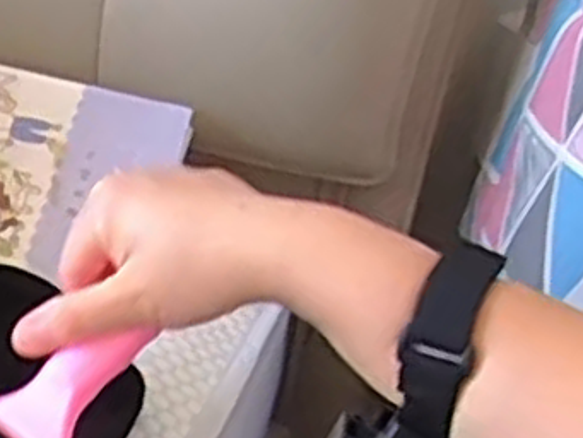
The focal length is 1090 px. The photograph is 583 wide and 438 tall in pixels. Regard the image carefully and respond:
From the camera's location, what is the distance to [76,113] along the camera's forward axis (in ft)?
2.249

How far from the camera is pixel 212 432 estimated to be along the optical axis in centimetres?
60.0

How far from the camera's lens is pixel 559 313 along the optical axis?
418 mm

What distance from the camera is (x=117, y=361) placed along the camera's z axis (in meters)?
0.453

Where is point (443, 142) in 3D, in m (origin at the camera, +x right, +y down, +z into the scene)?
(0.124, -0.063, 0.910)

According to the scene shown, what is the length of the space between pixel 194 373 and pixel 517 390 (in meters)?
0.260

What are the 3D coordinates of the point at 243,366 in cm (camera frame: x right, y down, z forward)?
(-2.9, 8.8, 65.3)

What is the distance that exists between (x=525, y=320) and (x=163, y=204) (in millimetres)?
151

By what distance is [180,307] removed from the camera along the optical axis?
0.444 m

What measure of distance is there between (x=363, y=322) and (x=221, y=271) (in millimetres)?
60

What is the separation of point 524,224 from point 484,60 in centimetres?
24.8

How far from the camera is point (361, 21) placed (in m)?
0.688

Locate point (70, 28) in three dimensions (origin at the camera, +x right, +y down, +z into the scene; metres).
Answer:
(-0.142, -0.123, 0.691)

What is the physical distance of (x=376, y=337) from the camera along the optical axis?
16.79 inches

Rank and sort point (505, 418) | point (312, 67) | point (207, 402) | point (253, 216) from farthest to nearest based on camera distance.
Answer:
1. point (312, 67)
2. point (207, 402)
3. point (253, 216)
4. point (505, 418)

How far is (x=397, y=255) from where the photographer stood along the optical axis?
0.440 m

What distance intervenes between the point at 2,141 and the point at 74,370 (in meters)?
0.271

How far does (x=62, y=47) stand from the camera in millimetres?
698

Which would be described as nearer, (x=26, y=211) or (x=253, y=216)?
(x=253, y=216)

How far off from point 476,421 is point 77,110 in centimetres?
37.3

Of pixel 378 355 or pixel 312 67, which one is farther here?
pixel 312 67

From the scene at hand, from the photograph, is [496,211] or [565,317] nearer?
[565,317]

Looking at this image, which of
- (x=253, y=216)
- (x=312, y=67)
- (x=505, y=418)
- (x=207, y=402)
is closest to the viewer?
(x=505, y=418)
